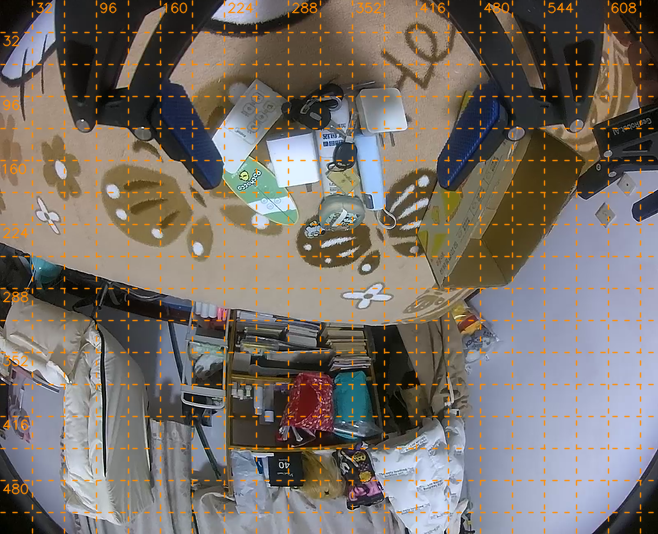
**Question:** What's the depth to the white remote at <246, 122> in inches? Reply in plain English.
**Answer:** The distance between the camera and the white remote at <246, 122> comes out to 9.1 inches.

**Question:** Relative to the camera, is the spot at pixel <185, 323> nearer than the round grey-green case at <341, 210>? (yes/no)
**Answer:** No.

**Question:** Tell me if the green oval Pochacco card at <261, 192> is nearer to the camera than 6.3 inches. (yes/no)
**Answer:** No.

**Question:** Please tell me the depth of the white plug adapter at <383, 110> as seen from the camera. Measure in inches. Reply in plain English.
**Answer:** The white plug adapter at <383, 110> is at a depth of 8.7 inches.

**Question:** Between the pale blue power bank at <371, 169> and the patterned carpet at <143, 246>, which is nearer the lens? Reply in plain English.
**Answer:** Measured from the camera, the closer of the patterned carpet at <143, 246> and the pale blue power bank at <371, 169> is the pale blue power bank.

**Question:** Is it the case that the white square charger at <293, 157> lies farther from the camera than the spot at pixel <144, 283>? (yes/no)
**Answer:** No.

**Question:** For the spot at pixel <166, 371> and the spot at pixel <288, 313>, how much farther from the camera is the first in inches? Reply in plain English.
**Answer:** The front-to-back separation from the spot at pixel <288, 313> back to the spot at pixel <166, 371> is 18.9 inches.

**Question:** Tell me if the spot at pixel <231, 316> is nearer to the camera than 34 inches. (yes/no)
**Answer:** No.

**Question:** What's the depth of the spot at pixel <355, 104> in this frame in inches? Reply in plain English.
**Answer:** Measured from the camera, the spot at pixel <355, 104> is 9.5 inches away.

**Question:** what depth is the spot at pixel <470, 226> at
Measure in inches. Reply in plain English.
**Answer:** Measured from the camera, the spot at pixel <470, 226> is 9.9 inches away.

